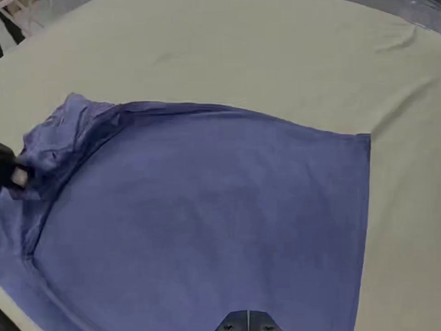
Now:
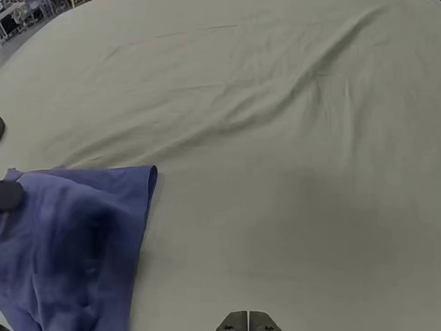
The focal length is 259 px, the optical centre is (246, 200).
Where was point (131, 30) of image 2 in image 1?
[187, 34]
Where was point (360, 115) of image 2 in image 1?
[392, 202]
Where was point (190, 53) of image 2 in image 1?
[245, 83]
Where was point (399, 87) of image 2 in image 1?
[433, 177]
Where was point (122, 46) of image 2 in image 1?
[176, 50]
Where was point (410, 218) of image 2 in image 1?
[409, 313]
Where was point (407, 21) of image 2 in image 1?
out of view
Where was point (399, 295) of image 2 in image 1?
out of view
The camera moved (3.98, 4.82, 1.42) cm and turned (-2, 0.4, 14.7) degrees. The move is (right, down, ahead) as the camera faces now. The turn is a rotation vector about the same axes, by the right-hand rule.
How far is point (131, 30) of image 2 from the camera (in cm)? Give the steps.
In image 1: (187, 34)
Lens distortion: too large to triangulate
Depth ≈ 54.6 cm
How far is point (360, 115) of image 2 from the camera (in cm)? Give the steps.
In image 1: (392, 202)
Lens distortion: too large to triangulate
Depth ≈ 28.7 cm
